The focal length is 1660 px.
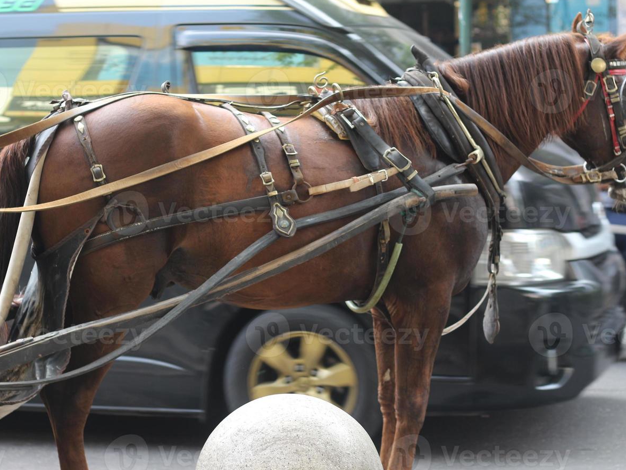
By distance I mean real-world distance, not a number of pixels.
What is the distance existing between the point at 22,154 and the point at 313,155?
1143 mm

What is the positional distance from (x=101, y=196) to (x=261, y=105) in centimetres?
148

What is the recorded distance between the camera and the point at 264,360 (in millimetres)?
8837

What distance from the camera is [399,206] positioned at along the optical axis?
6.48m

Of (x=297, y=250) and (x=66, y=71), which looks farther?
(x=66, y=71)

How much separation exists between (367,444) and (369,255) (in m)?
1.72

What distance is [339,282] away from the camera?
681 centimetres

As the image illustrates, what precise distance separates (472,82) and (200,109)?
1534 millimetres

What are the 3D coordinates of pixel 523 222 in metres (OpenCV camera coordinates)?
(1.14, -0.07, 9.00)

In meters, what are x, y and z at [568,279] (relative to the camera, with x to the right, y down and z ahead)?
(1.36, 0.24, 8.86)

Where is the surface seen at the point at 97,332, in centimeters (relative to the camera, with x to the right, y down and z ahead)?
(-78, 35, 597)

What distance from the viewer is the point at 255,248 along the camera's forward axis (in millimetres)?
6198

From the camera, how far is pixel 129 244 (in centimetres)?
614

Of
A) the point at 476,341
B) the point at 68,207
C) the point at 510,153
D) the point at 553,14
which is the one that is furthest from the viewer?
the point at 553,14

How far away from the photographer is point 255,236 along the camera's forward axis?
638 centimetres

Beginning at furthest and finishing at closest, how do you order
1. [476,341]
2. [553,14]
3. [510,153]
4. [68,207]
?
1. [553,14]
2. [476,341]
3. [510,153]
4. [68,207]

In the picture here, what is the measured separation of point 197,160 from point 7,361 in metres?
1.00

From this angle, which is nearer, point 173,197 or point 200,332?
point 173,197

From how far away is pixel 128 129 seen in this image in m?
6.14

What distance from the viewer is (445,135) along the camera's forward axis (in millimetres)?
7006

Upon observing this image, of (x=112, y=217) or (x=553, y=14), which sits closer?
(x=112, y=217)

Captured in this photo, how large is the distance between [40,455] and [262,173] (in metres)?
3.93

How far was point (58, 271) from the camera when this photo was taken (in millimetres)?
6082
